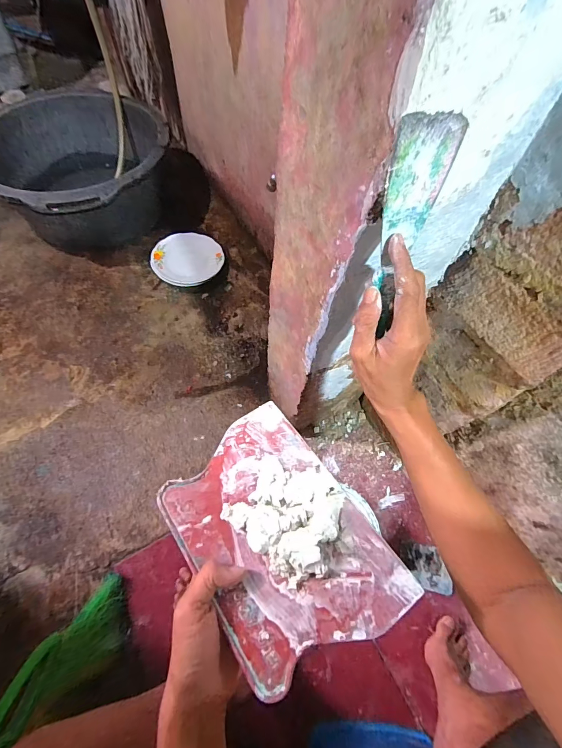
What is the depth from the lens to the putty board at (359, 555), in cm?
29.3
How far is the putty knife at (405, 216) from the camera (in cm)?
26.7
